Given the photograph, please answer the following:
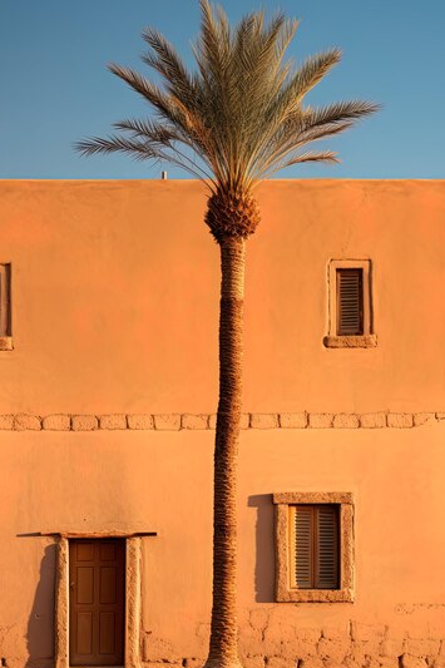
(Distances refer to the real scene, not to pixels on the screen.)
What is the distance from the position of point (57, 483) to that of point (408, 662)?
5.50 m

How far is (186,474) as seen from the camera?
21.4m

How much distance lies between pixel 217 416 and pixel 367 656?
412 centimetres

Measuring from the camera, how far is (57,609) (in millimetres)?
21162

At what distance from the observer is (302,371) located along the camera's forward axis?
21632 millimetres

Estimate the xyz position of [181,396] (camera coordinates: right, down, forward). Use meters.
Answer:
(-0.59, 0.89, 21.59)

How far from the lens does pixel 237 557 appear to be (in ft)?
69.7

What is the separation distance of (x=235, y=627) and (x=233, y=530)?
124 cm

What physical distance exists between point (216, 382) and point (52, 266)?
290cm

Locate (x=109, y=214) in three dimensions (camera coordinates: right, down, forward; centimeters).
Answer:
(-162, -172, 2199)

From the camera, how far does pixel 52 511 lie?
2141 centimetres

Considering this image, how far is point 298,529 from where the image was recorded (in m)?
21.4

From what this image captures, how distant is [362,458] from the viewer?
70.4 feet

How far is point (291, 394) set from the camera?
21568mm

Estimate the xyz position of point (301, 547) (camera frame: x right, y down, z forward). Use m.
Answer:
(1.11, 3.00, 21.41)

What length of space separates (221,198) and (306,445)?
3789 mm

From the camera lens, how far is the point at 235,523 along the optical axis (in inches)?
781

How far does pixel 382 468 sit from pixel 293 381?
1.75 meters
